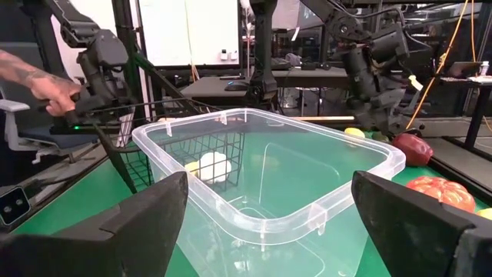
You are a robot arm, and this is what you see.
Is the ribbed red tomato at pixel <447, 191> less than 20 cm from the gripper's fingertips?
no
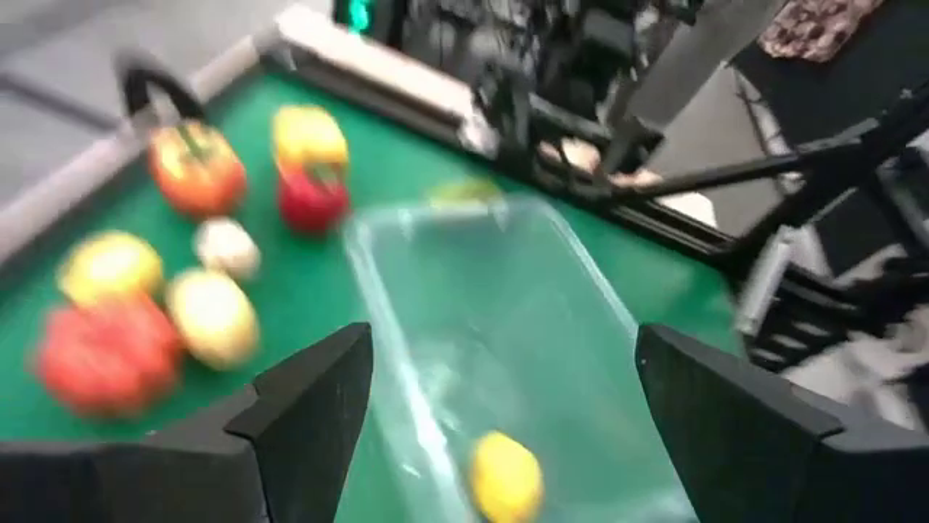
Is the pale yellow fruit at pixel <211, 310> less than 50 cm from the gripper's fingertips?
yes
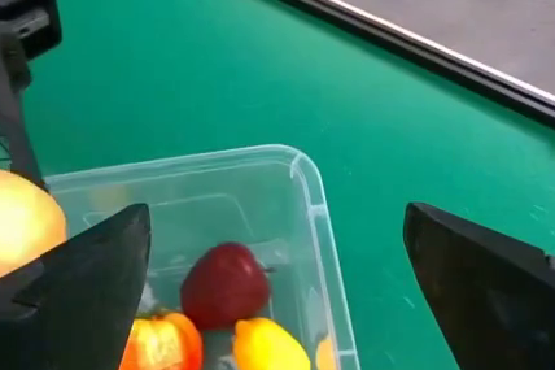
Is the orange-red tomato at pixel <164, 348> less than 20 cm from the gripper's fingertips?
no
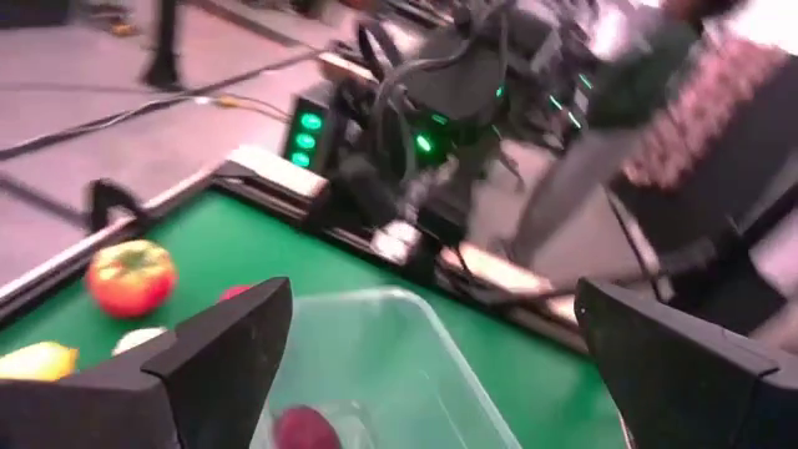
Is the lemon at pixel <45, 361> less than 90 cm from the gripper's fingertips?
yes
